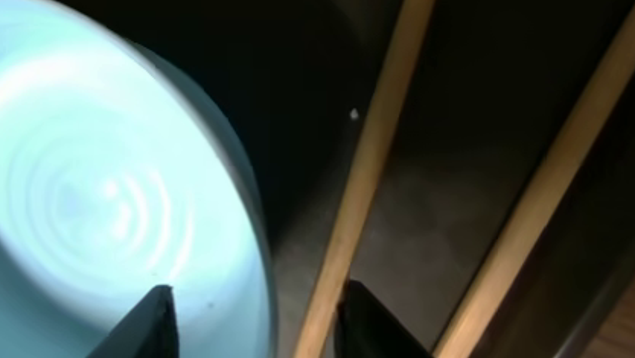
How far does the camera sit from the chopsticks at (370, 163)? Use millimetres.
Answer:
130 millimetres
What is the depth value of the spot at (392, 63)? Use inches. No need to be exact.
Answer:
5 inches
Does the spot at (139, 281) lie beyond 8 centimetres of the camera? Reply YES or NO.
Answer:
YES
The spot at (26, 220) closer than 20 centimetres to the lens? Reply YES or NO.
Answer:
YES
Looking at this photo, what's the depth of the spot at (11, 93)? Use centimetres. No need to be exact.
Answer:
12 centimetres
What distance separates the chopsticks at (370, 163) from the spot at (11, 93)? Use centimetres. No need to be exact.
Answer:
9 centimetres
